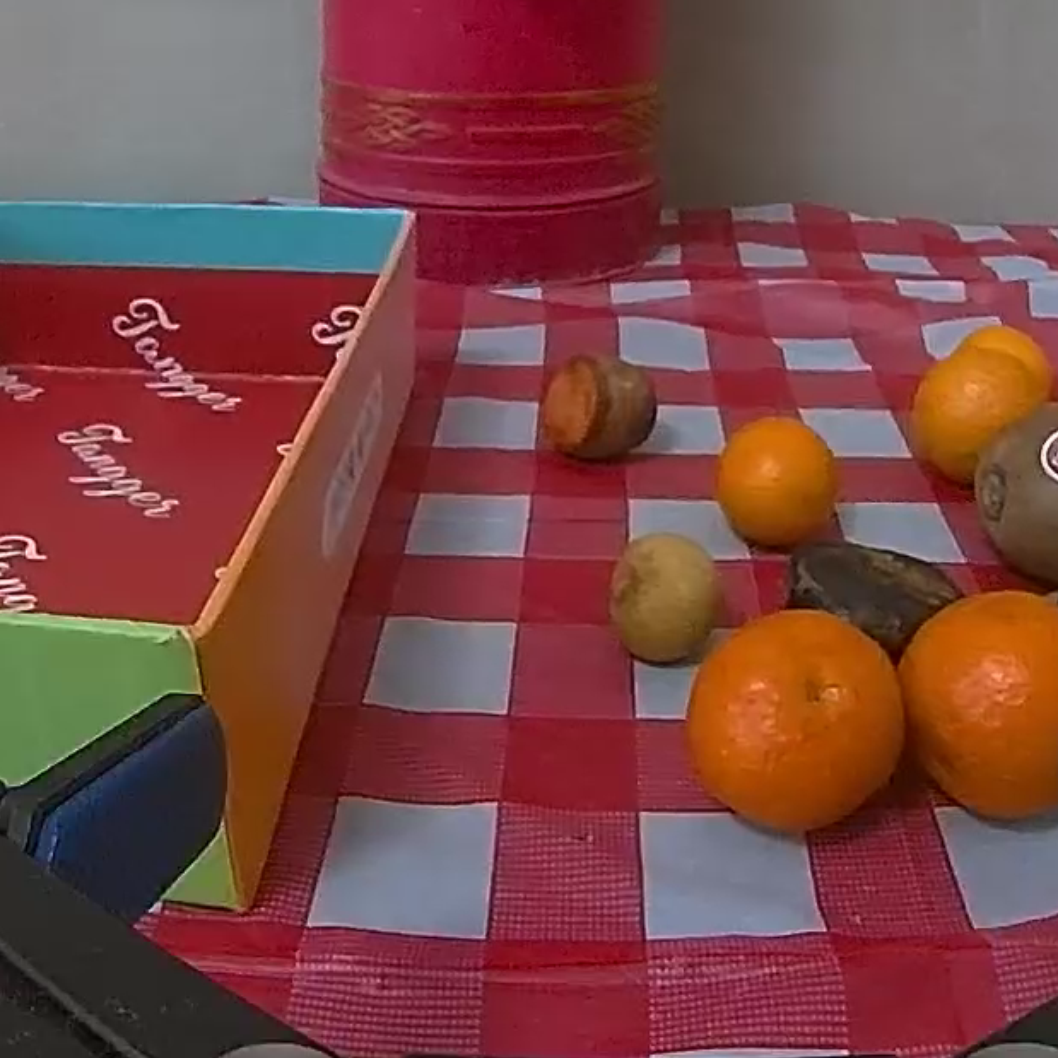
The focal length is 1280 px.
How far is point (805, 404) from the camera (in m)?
0.405
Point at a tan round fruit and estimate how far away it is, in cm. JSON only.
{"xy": [665, 595], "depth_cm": 26.2}
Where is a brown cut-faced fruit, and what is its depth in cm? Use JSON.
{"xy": [599, 405], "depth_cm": 34.6}
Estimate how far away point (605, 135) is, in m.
0.494
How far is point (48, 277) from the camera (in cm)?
38.2
